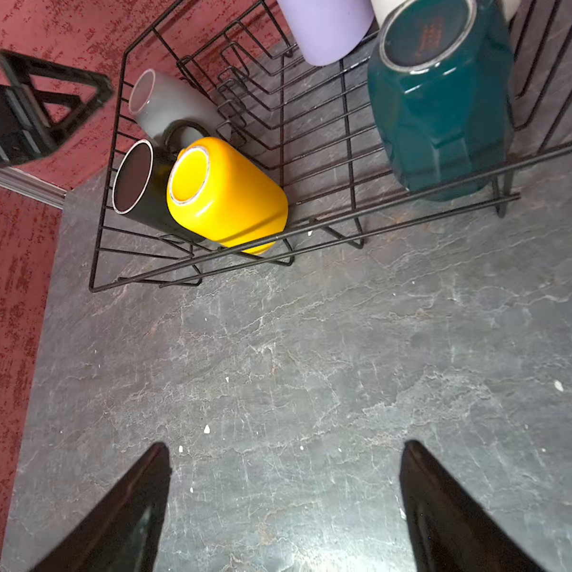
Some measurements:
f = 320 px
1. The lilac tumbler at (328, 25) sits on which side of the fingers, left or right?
right
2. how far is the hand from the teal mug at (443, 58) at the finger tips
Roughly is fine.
roughly 18 centimeters
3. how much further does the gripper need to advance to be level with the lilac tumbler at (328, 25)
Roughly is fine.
roughly 32 centimeters
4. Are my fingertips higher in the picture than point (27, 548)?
yes
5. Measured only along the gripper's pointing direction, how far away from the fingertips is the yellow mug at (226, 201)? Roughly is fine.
roughly 21 centimeters
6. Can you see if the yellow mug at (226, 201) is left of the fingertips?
yes
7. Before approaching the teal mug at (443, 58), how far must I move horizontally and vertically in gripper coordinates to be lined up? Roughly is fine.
right: 8 centimeters, then up: 11 centimeters
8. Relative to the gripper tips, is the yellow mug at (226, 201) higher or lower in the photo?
higher
